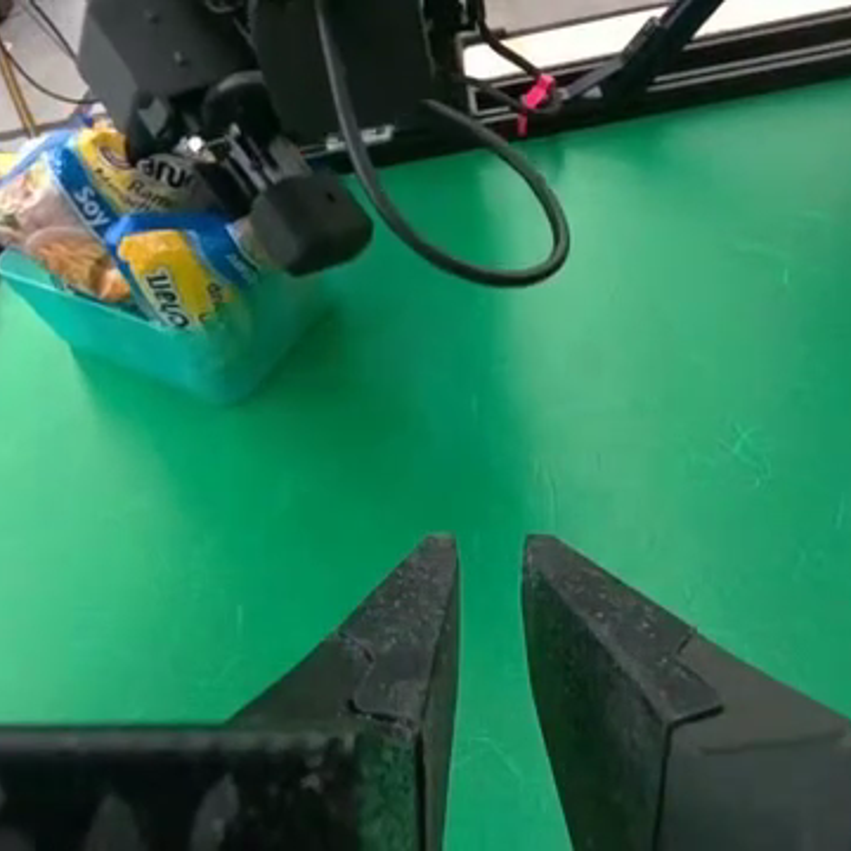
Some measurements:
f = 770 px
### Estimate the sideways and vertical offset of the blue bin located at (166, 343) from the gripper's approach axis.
Left by 147 millimetres, down by 40 millimetres.

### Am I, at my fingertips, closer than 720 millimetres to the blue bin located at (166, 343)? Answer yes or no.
Yes.

